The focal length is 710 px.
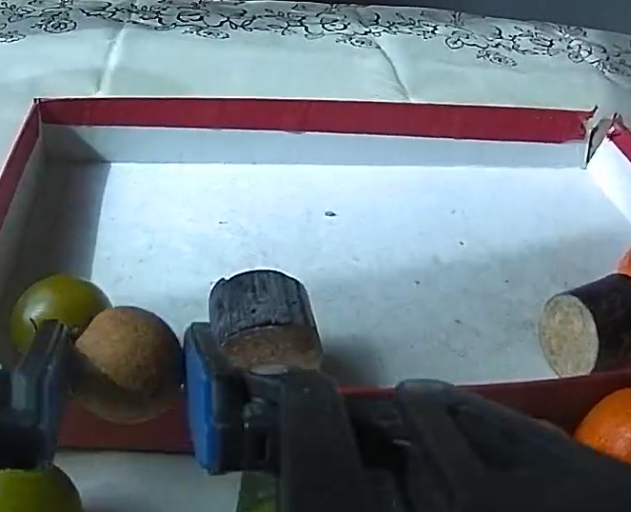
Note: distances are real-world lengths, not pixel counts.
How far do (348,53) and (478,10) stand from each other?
30.78 inches

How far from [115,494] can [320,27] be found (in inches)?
17.62

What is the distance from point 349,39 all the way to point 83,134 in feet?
0.89

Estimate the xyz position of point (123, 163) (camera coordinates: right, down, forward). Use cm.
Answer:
(-9.3, -4.5, 33.5)

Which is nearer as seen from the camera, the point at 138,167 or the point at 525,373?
the point at 525,373

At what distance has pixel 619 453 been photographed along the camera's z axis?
7.62 inches

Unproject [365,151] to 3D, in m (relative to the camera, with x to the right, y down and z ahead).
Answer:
(0.026, -0.052, 0.359)

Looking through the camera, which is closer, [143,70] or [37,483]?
[37,483]

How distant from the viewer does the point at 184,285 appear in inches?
10.59

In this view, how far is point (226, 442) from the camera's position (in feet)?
0.34

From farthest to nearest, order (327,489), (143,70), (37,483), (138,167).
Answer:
(143,70)
(138,167)
(37,483)
(327,489)

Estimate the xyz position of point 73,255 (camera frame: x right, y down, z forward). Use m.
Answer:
(-0.097, 0.001, 0.274)

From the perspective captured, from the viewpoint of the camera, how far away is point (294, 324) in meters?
0.21

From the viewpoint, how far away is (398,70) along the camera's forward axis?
1.617ft

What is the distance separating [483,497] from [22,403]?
6.5cm

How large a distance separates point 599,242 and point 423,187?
9.5 centimetres

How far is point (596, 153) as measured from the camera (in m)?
0.39

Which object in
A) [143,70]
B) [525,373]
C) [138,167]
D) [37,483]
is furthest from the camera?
[143,70]

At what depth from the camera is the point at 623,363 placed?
0.804 feet

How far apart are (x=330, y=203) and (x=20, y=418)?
247mm

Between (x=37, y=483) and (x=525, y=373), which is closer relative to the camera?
(x=37, y=483)

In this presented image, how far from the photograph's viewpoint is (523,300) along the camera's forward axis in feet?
0.96

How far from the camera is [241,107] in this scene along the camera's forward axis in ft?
1.12
